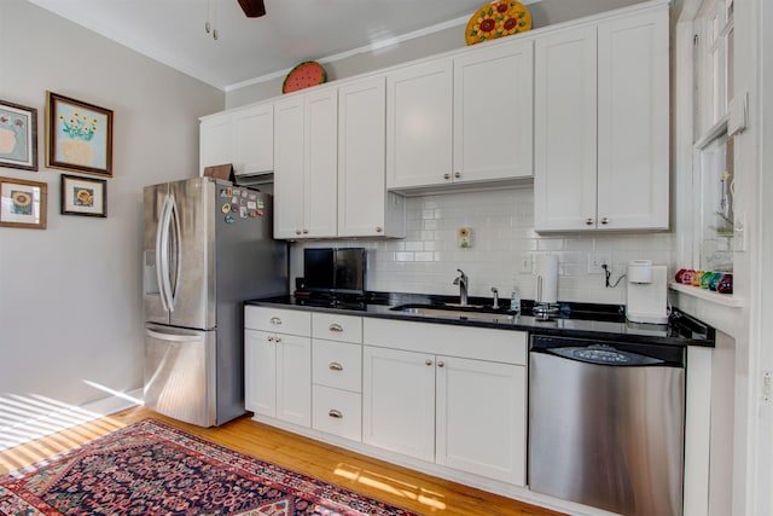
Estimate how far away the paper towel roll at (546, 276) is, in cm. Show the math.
Endpoints: (547, 254), (546, 304)
Physical span ≈ 29.8 cm
Span in pixels = √((547 − 546)² + (304 − 254)²) = 50 px
Focal length ≈ 370 px
Distance = focal length × physical span ÷ span in pixels = 370 × 29.8 ÷ 50 = 220.5 cm
